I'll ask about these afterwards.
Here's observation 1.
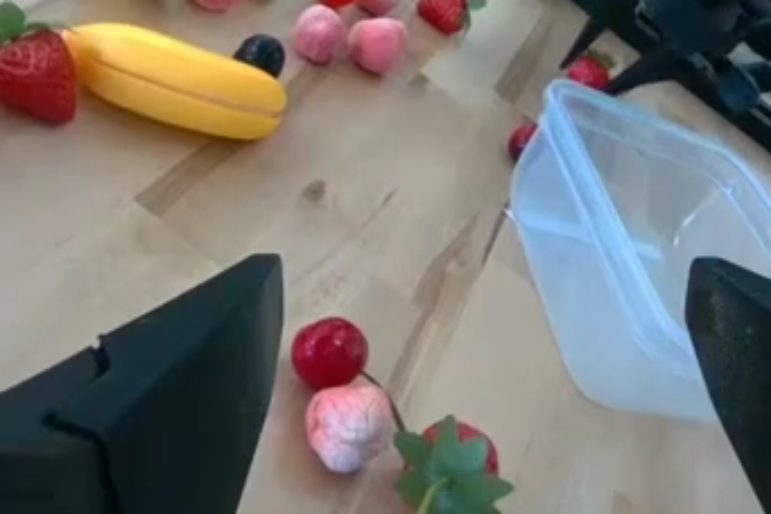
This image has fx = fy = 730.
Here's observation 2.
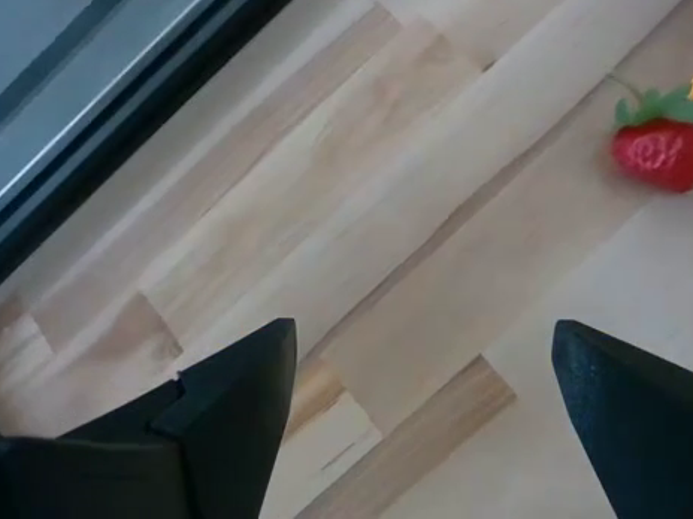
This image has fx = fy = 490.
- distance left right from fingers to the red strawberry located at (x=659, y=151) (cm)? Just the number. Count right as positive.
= +8.8
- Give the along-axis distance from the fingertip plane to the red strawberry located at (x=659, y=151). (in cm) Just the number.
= 7.6
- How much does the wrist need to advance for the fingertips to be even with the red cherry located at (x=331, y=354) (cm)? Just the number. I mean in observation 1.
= 14.5
